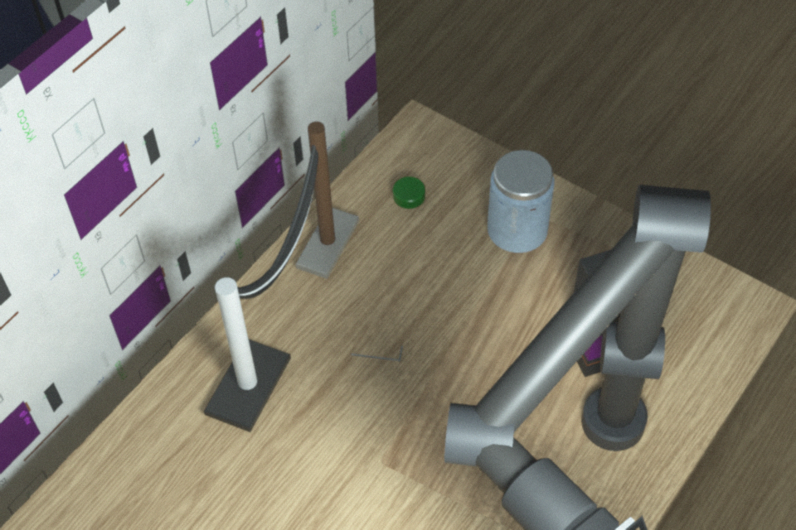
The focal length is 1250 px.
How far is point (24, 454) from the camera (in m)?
1.729
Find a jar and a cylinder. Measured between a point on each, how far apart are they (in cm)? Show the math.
Jar: at (520, 201), depth ~ 175.1 cm
Cylinder: at (409, 192), depth ~ 189.4 cm
Difference in the image plane ~ 15.5 cm
Depth difference = 189.4 - 175.1 = 14.3 cm
Distance = sqrt(difference in the image plane**2 + depth difference**2) = sqrt(15.5**2 + 14.3**2) = 21.1 cm
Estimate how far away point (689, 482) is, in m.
2.337
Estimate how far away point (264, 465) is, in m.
1.658
